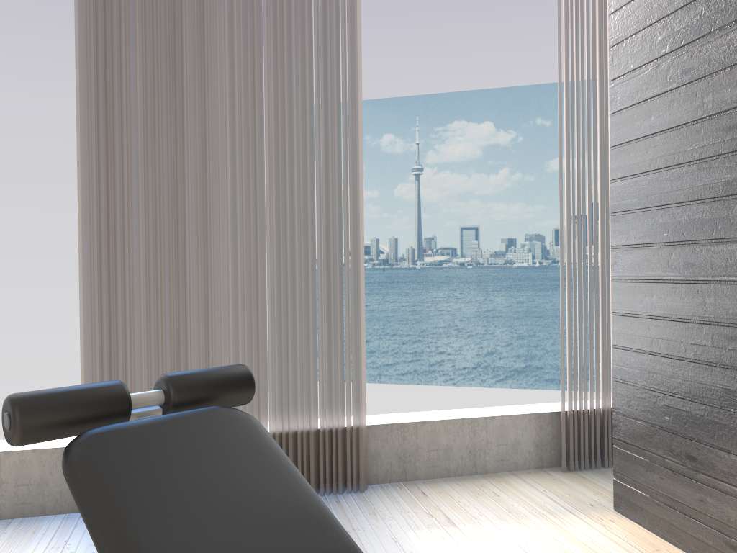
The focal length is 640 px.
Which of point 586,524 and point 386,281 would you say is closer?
point 586,524

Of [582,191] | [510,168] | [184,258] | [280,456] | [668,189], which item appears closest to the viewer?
[280,456]

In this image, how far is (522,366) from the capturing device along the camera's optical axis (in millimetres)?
31024

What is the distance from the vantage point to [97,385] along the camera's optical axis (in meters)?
1.07

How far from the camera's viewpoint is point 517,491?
268cm

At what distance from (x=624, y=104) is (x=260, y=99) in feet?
4.63

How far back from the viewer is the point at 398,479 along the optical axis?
111 inches

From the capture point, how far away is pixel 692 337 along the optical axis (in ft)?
6.68

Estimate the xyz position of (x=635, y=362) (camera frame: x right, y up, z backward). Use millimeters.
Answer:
(967, -312, -2316)

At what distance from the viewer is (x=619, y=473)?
2.42 meters

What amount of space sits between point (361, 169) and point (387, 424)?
3.65ft

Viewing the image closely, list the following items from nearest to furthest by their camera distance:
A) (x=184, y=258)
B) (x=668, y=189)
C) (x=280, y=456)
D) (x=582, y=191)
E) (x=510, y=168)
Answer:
(x=280, y=456) < (x=668, y=189) < (x=184, y=258) < (x=582, y=191) < (x=510, y=168)

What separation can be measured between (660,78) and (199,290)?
1848mm

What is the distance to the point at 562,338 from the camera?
291cm

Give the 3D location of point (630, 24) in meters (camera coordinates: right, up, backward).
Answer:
(0.95, 0.91, -2.31)

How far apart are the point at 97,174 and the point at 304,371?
1114mm

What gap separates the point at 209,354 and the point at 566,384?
3004 cm

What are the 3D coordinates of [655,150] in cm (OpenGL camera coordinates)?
(99, 43, -219)

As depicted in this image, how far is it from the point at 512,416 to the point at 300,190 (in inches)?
55.4

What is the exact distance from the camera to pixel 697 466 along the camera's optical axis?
2.03 meters

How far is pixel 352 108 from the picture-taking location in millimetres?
2690

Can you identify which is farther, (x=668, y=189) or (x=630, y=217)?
(x=630, y=217)
